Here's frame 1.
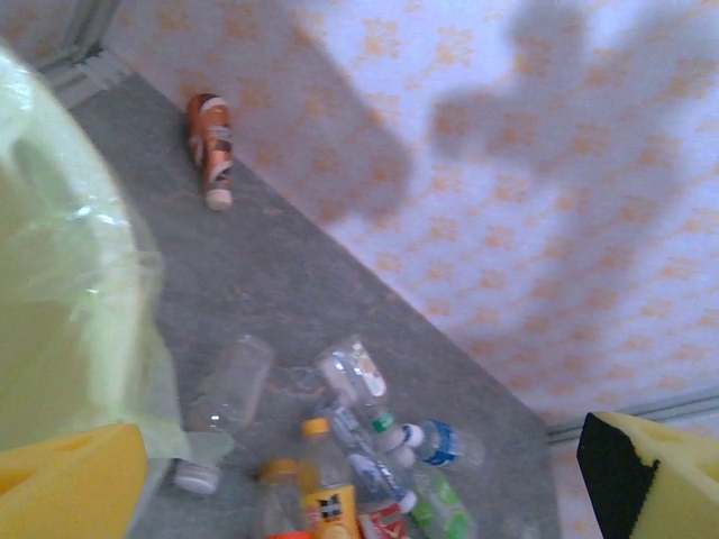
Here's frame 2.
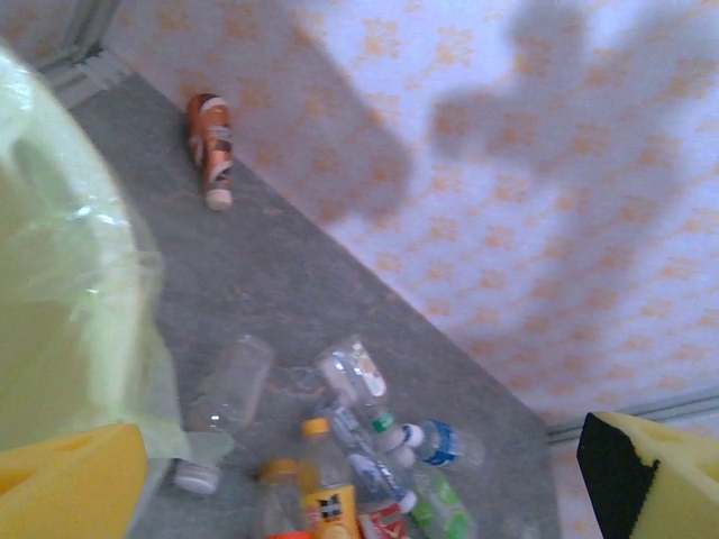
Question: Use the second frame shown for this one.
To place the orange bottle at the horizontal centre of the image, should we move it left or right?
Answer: right

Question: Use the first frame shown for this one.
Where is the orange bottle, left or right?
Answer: left

